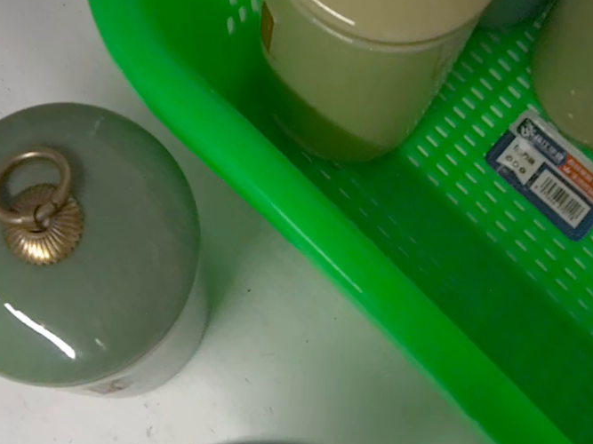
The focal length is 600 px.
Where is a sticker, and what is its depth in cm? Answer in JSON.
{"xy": [535, 156], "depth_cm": 27.4}
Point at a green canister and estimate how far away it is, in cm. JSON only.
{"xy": [60, 231], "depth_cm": 16.2}
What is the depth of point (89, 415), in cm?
24.8
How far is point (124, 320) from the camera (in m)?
0.17
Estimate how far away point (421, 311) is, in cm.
16.1
